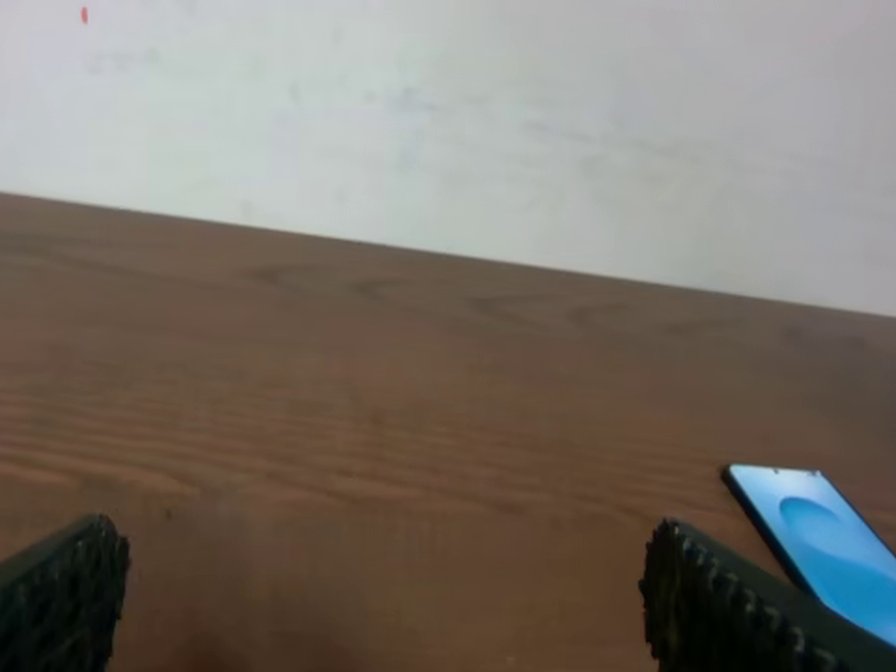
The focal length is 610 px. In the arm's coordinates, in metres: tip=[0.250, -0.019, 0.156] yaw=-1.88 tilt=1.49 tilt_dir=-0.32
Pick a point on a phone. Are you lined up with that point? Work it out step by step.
Phone: at (854, 583)
Where the gripper would land if it went straight down: below the picture
Offset right in the picture ≈ 0.287 m
Offset up in the picture ≈ 0.151 m
Picture right, in the arm's axes = (cos(yaw), sin(yaw)) = (cos(-1.88), sin(-1.88)) = (-0.304, -0.953)
Picture up, in the arm's axes = (-sin(yaw), cos(yaw)) = (0.953, -0.304)
Move = offset right × picture right + offset up × picture up = 0.287 × (-0.304, -0.953) + 0.151 × (0.953, -0.304) = (0.057, -0.319) m
Goal = tip + move = (0.250, -0.019) + (0.057, -0.319) = (0.307, -0.338) m
Distance to move = √(0.057² + (-0.319)²) = 0.324 m
Lined up (within 0.02 m)? 0.324 ≥ 0.02, so no
